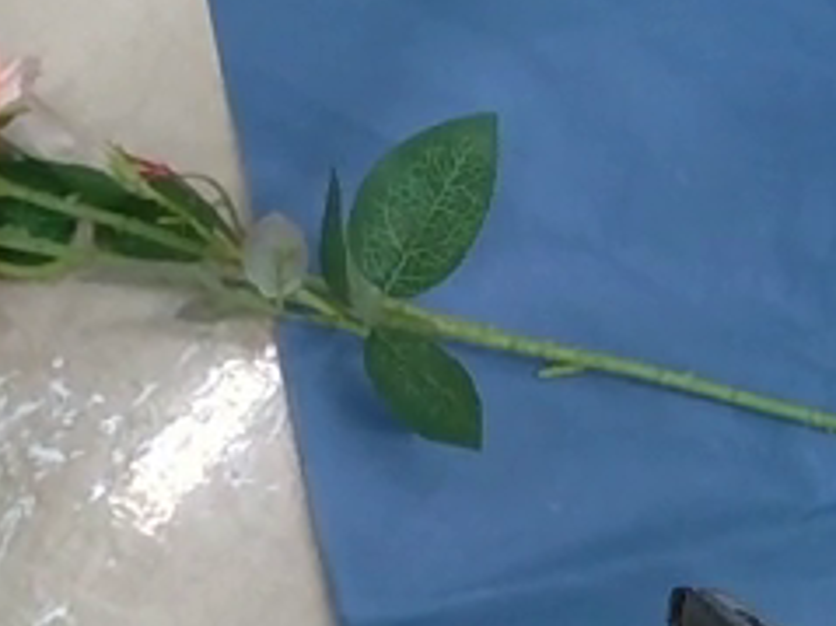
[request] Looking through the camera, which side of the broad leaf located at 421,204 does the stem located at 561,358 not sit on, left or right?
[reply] left
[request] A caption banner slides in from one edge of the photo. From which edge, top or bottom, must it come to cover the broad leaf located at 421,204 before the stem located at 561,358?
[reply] top
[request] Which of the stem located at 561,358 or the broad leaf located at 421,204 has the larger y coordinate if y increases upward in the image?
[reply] the broad leaf
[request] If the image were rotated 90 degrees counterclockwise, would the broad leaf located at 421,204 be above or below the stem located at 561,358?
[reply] below
